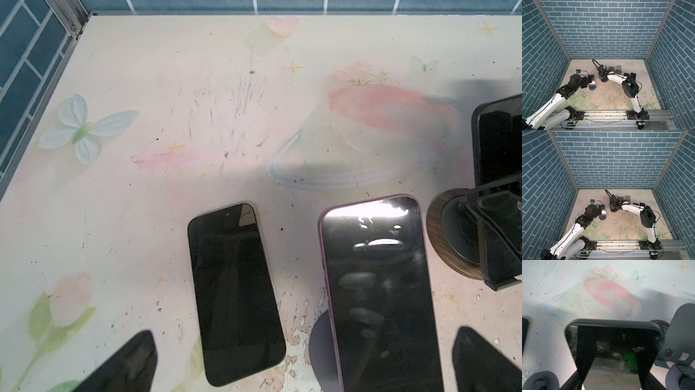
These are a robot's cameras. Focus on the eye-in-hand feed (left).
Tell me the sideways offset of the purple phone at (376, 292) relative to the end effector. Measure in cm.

5.1 centimeters right

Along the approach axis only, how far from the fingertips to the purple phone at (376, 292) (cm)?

8.1 centimeters

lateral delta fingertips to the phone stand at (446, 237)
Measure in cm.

15.4 centimeters right

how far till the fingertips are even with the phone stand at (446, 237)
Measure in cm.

18.7 centimeters

